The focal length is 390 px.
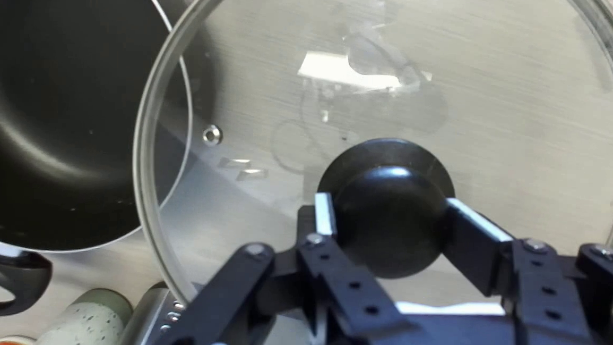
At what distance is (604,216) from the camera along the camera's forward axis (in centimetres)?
39.5

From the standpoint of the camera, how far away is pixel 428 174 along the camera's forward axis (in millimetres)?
153

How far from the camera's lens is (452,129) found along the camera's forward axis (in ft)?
1.21

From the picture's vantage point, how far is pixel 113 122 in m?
0.38

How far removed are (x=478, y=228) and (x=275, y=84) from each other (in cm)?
26.2

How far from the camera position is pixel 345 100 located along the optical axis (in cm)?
36.2

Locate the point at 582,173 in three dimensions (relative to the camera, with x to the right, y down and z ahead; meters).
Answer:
(0.271, 0.001, 0.378)

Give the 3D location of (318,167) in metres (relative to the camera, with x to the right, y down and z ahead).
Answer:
(0.012, -0.005, 0.388)

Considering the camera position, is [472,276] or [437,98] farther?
[437,98]

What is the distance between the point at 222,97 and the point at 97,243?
16.6 centimetres

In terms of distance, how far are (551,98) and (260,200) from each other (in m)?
0.29

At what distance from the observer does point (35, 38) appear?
35.3 centimetres

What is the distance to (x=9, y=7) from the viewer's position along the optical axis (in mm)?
342

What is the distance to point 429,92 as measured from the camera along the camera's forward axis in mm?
355

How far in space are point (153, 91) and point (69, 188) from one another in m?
0.26

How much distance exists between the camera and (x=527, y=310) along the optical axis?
8.6 cm

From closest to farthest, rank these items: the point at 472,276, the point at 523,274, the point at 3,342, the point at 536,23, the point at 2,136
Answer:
the point at 523,274
the point at 472,276
the point at 536,23
the point at 2,136
the point at 3,342

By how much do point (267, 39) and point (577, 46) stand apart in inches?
10.62

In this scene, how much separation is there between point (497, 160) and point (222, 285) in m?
0.35

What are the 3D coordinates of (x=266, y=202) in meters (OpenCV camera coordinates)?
(-0.042, 0.031, 0.405)

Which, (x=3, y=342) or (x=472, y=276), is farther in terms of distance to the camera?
(x=3, y=342)

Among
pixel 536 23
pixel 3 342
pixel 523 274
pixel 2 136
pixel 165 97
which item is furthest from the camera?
pixel 3 342

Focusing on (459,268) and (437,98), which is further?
(437,98)
